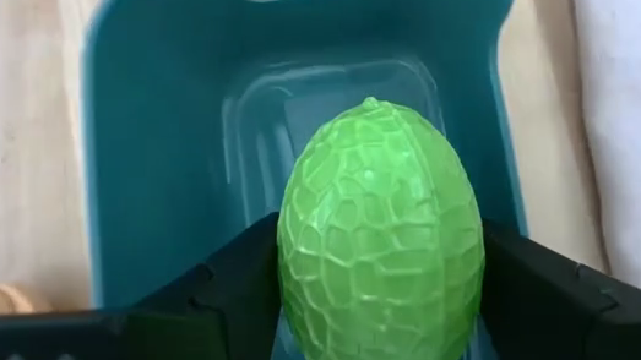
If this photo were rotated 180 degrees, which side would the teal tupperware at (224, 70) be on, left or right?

Right

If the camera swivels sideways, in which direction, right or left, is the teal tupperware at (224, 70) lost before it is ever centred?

Right

